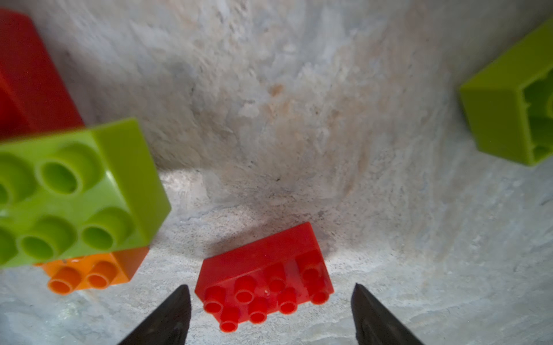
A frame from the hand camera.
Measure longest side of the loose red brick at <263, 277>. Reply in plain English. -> The maximum extent of the loose red brick at <263, 277> is roughly 5.9cm.
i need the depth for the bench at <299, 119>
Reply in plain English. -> The distance between the lens and the bench at <299, 119> is 8.1cm.
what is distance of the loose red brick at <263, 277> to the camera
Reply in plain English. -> From the lens, the loose red brick at <263, 277> is about 9.2cm away.
